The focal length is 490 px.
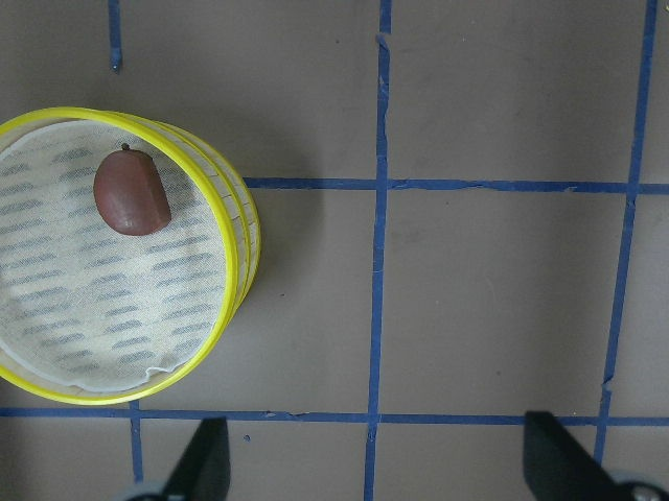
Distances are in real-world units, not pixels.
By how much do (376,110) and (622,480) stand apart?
46.3 centimetres

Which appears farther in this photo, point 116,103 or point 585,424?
point 585,424

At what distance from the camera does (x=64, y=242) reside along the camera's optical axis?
0.38 m

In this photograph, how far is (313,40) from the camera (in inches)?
17.14

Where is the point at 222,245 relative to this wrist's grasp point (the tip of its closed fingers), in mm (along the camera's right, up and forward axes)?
(-101, 61, 220)

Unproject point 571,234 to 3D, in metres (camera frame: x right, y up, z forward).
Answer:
(0.224, 0.016, 0.465)

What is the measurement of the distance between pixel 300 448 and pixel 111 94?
393mm

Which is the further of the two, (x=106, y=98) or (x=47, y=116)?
(x=106, y=98)

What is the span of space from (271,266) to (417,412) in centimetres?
21.2

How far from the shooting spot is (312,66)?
0.44 meters

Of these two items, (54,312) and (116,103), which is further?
(116,103)

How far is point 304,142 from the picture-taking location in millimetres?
451

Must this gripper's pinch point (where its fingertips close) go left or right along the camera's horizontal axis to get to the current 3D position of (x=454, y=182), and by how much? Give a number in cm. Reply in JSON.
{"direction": "right", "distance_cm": 9.9}

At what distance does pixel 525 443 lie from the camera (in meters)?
0.15

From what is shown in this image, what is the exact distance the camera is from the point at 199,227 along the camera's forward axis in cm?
37.9

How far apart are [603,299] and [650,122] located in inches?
6.73

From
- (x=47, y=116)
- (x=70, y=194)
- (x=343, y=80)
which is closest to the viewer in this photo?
(x=47, y=116)

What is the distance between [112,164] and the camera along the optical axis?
13.57 inches

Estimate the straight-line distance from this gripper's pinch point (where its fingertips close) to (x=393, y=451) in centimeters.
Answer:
38.1

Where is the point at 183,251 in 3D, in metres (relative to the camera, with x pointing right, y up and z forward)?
(-0.121, 0.000, 0.383)

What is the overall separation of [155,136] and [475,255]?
0.30 metres

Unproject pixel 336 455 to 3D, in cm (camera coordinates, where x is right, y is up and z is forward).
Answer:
(-0.1, -21.5, 50.8)

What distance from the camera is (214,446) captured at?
5.05 inches

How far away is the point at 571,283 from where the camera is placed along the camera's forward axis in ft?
1.55

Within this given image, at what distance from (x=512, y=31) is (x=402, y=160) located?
148mm

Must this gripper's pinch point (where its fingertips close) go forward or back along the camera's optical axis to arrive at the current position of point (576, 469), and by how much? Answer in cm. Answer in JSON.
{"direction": "back", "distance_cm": 4.6}

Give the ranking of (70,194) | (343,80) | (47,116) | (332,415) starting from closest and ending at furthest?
1. (47,116)
2. (70,194)
3. (343,80)
4. (332,415)
